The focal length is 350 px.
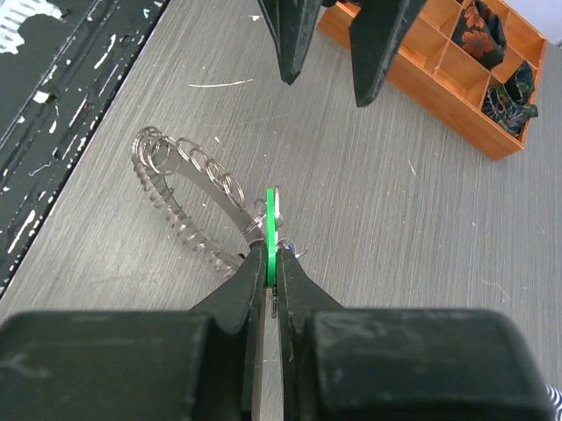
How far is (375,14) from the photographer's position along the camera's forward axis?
206 millimetres

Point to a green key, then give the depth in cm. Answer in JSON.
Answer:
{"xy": [271, 231], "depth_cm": 13.2}

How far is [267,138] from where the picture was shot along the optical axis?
41.3cm

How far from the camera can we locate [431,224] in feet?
1.526

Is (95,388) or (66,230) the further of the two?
(66,230)

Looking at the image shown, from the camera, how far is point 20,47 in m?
0.339

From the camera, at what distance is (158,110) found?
1.231 feet

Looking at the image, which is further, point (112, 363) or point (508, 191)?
point (508, 191)

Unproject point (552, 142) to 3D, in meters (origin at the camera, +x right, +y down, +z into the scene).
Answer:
(0.491, -0.128, 0.606)

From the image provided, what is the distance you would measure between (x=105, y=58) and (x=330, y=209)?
0.990ft

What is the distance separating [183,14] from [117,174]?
221 mm

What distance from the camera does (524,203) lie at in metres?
0.540

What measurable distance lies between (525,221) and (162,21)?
587mm

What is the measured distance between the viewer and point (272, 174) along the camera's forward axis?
0.403 meters

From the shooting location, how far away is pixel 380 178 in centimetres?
45.5

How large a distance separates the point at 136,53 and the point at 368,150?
30.5 cm

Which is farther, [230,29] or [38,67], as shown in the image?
[230,29]

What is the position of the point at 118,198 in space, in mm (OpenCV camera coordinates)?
(-156, -16, 338)
